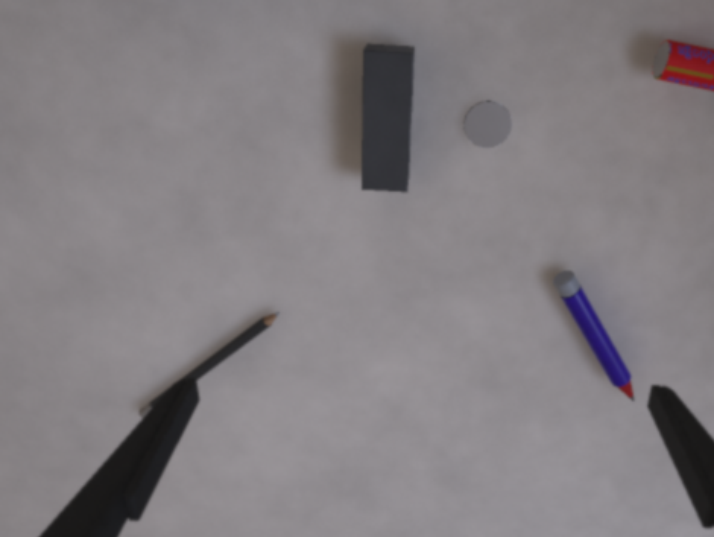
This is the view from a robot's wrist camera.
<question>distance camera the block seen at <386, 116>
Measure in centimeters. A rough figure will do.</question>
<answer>28 cm</answer>
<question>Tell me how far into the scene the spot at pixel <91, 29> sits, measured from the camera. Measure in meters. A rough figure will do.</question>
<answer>0.30 m</answer>
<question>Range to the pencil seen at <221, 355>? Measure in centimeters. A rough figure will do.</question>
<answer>38 cm</answer>
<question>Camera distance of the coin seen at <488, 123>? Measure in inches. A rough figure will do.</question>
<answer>12 in</answer>
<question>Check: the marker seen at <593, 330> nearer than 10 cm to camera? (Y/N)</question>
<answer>N</answer>
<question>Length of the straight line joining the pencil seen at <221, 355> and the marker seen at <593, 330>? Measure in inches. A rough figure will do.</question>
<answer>8 in</answer>
